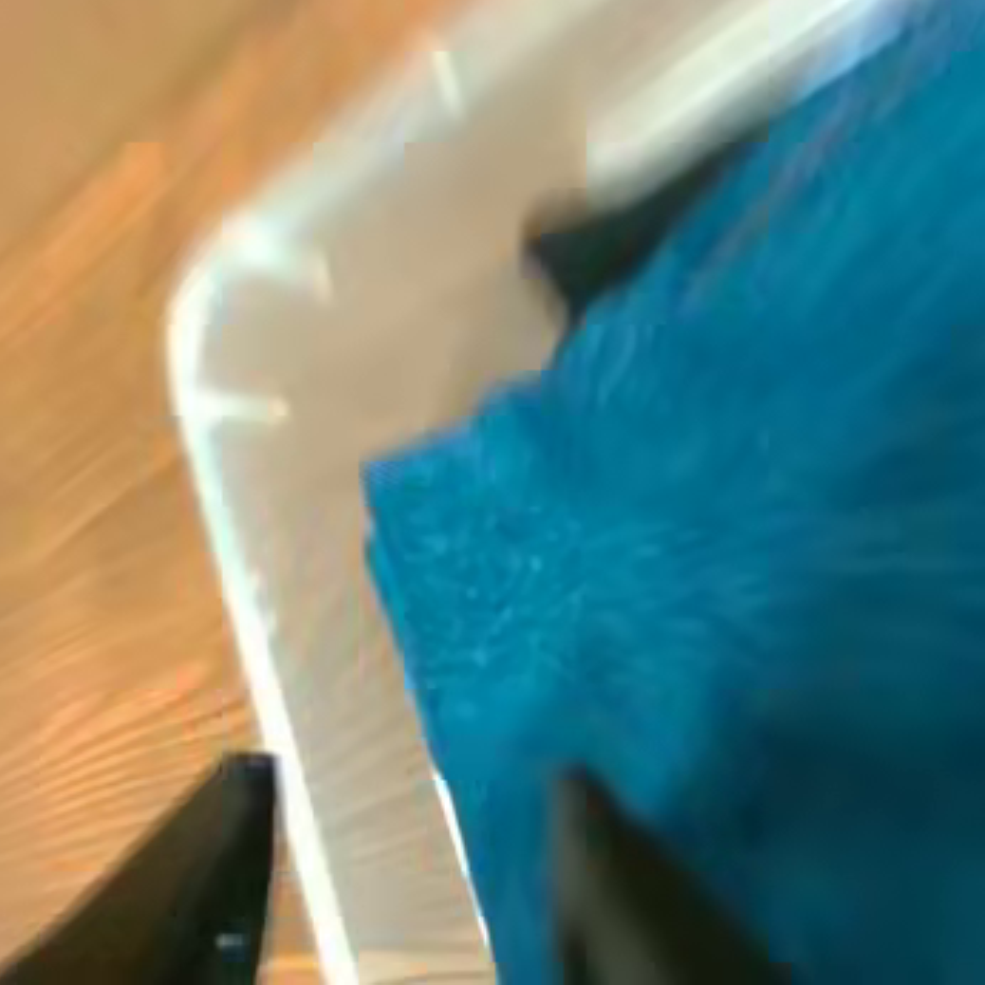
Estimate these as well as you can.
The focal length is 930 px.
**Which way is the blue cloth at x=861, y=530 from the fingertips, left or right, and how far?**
Approximately 5.7 cm right.

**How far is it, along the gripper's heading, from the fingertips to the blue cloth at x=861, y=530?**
3.0 cm from the fingertips.

